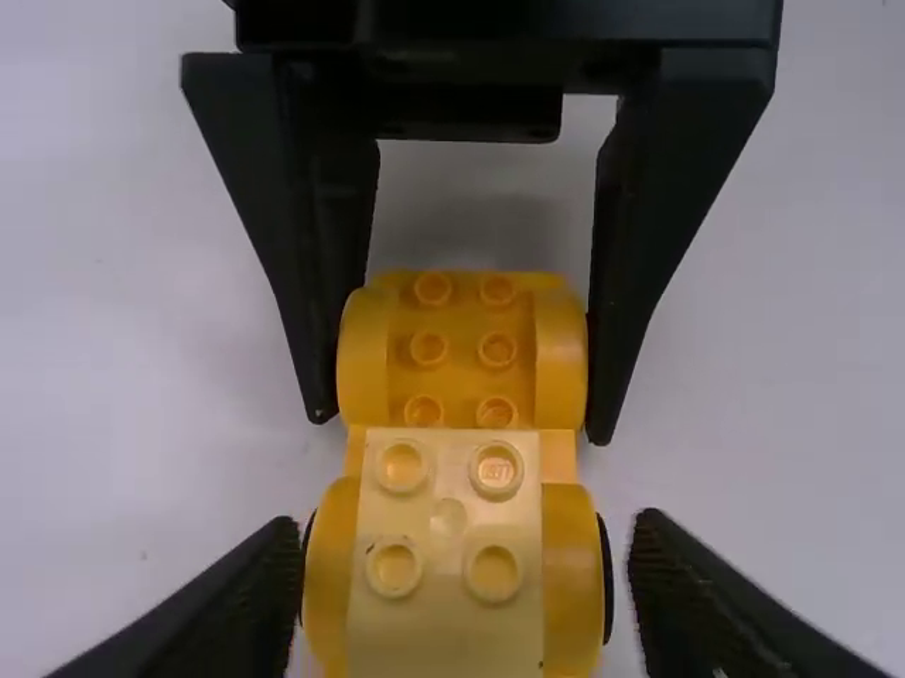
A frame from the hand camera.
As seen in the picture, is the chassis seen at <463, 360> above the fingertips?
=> Yes.
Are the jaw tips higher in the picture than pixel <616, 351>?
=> No.
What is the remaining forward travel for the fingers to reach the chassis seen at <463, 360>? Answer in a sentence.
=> The forward distance from the fingertips along the approach axis to the chassis seen at <463, 360> is 0.044 m.
